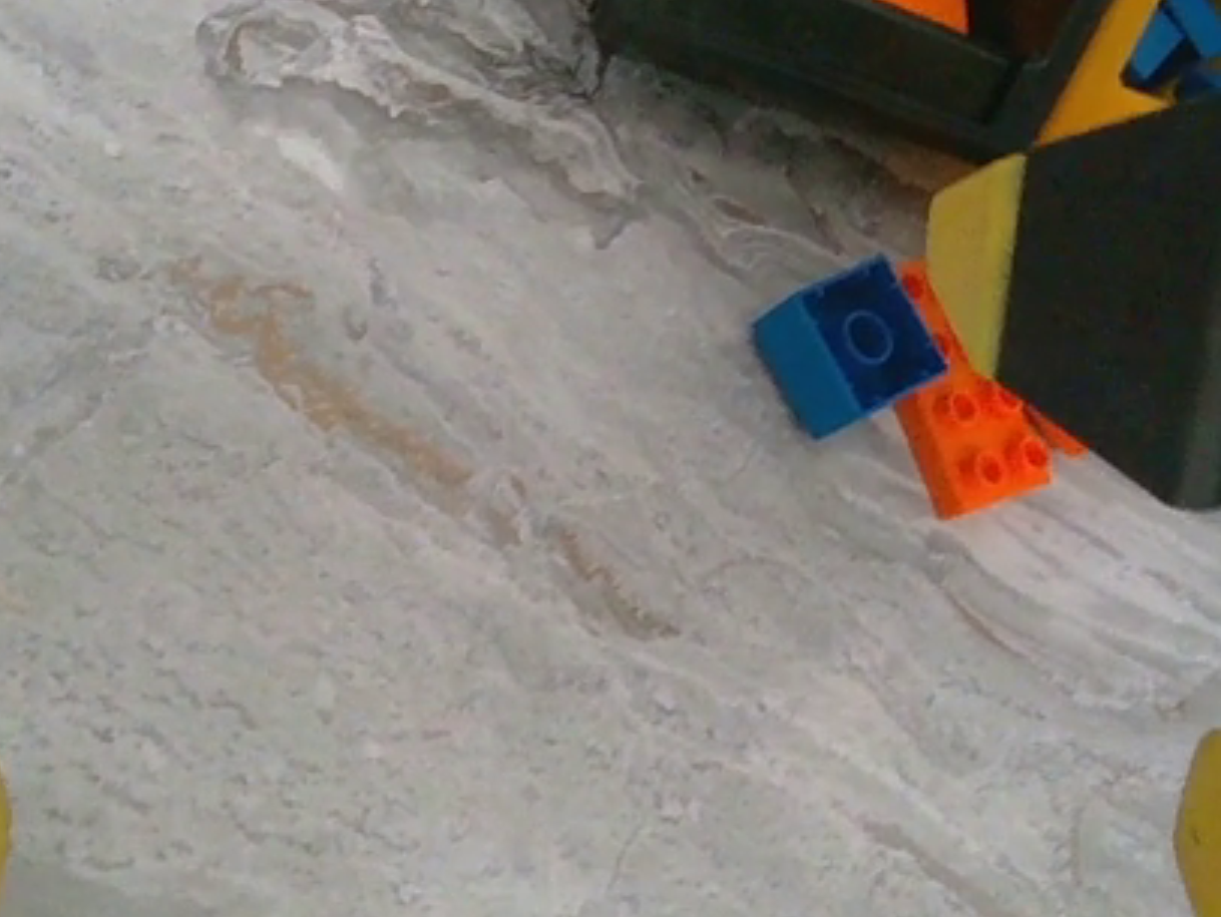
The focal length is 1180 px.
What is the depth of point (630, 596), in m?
0.246
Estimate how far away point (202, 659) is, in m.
0.208
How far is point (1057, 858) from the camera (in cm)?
26.5
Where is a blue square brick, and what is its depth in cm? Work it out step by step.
Position in the image: (843, 350)
Edge pixels: (780, 385), (912, 308)
Span in pixels = √((912 - 780)² + (385 - 308)²) = 153 px
Actual span ≈ 3.6 cm
Depth = focal length · actual span / span in pixels = 1180 · 3.6 / 153 = 27.8 cm
